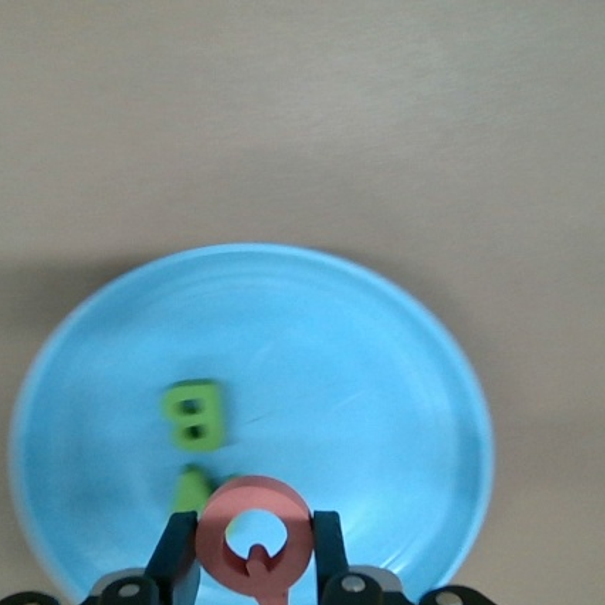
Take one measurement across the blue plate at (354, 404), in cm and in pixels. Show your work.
Physical size ≈ 19.0 cm
Edges: (14, 423), (489, 421)
Apparent size = √((489 - 14)² + (423 - 421)²) = 475 px
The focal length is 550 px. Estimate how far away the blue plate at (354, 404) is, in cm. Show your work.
Depth = focal length · physical size / apparent size = 550 · 19.0 / 475 = 22.0 cm
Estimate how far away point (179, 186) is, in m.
0.219
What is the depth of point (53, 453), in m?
0.235
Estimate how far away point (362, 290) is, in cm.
21.7
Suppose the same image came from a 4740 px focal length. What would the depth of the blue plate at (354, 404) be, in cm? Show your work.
Depth = focal length · physical size / apparent size = 4740 · 19.0 / 475 = 189.6 cm
